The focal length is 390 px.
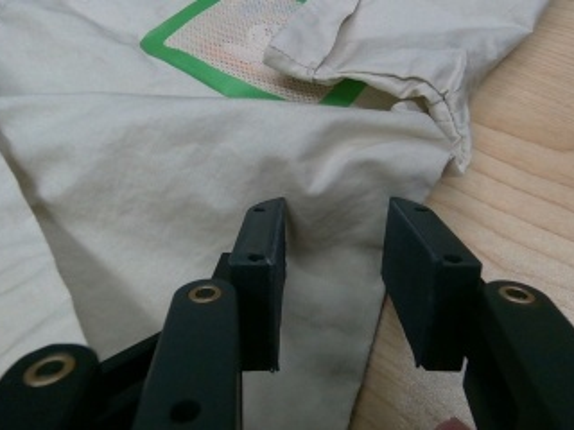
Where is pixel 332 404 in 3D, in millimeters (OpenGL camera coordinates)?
(10, -41, -84)

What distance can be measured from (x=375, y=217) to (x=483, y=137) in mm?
63

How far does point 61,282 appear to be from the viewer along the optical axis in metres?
0.094

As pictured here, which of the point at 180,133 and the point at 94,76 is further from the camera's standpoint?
the point at 94,76

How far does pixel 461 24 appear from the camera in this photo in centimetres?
15.7

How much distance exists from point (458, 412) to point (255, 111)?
0.091m

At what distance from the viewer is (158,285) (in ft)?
0.323

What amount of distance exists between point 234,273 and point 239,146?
4.3 centimetres

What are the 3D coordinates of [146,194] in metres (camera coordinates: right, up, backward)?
(-0.037, 0.005, -0.104)

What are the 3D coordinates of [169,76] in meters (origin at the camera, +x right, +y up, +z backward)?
(-0.049, 0.058, -0.163)

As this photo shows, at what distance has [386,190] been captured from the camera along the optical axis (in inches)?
4.03

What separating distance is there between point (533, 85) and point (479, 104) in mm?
26

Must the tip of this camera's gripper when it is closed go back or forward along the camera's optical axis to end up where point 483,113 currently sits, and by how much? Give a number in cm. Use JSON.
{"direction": "forward", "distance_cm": 2.9}

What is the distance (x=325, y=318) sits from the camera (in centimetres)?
9.3

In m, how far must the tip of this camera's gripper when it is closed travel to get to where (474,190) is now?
0.052

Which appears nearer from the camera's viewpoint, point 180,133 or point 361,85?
point 180,133

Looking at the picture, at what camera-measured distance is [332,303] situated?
3.73 inches

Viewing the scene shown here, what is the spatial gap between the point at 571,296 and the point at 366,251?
0.192ft

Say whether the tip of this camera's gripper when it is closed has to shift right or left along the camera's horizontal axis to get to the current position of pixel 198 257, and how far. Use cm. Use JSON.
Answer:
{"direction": "left", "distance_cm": 3.5}

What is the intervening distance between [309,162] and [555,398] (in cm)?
7.2

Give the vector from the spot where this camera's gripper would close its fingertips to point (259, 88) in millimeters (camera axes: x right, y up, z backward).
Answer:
(-23, 60, -46)

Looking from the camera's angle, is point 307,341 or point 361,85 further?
point 361,85

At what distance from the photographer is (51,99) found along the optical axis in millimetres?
131

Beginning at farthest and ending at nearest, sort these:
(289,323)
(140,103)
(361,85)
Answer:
1. (361,85)
2. (140,103)
3. (289,323)

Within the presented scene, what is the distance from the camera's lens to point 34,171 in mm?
110

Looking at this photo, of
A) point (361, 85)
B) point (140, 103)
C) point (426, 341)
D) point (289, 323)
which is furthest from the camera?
point (361, 85)

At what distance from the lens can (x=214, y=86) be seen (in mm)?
160
